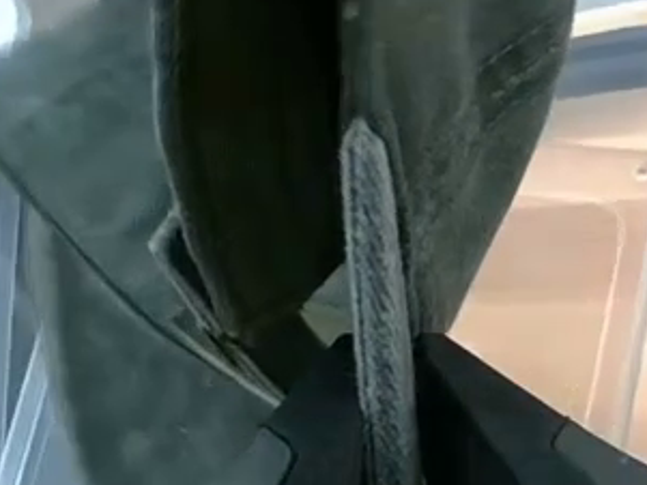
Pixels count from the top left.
6in — is the spot at pixel (x=581, y=344) closer than that to the camera? Reply YES or NO.
NO.
What depth would a depth sensor at the camera report for the spot at pixel (x=598, y=215)? Tell me briefly.
11.9in from the camera.
the depth at the spot at pixel (x=536, y=466)? Tell me briefly.
Around 2.6in.
Compute the depth of the spot at pixel (x=18, y=258) in camera coordinates. Tell me briefly.
10.1in from the camera.
Compare the depth of the spot at pixel (x=596, y=368) and the spot at pixel (x=598, y=464); which is closer to the camera? Tell me briefly.
The spot at pixel (x=598, y=464), I think.
The spot at pixel (x=491, y=436) — depth? Tell me briefly.
Maybe 2.9in.
How far do you reckon the spot at pixel (x=596, y=368) is from the spot at pixel (x=491, y=436)? Tell me briefly.
About 9.4in.
